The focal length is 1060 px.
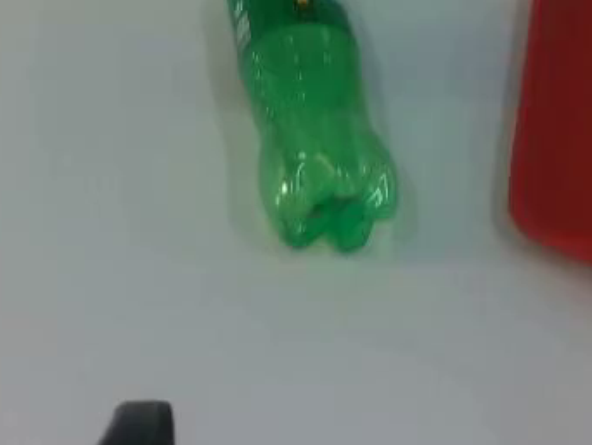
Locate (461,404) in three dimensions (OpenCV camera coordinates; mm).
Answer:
(67, 75, 450)

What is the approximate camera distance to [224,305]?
47.3cm

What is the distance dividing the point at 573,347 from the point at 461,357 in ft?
0.159

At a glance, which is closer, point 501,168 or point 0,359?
point 0,359

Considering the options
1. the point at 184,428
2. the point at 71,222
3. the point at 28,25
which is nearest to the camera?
the point at 184,428

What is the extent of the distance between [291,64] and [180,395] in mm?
162

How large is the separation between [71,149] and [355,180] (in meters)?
0.152

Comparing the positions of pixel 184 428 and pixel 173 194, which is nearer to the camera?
pixel 184 428

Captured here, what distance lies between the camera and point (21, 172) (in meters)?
0.514

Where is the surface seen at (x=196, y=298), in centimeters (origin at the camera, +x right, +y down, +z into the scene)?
(-4.4, 3.4, 47.4)

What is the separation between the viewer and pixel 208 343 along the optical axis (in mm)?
460

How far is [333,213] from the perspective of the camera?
0.476 m

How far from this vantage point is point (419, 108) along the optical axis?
55.3 cm

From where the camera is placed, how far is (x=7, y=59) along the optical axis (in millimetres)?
562

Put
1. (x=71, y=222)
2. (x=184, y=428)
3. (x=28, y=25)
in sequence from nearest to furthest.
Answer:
(x=184, y=428), (x=71, y=222), (x=28, y=25)

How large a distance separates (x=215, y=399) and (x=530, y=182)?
18.5 cm

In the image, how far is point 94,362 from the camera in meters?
0.451

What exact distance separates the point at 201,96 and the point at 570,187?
0.188m

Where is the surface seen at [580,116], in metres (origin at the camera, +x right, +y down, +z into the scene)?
(0.143, -0.054, 0.553)

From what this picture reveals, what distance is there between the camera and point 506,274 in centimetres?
49.2

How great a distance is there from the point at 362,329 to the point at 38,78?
0.733 ft

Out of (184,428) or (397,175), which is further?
(397,175)

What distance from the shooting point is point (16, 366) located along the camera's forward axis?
448 mm
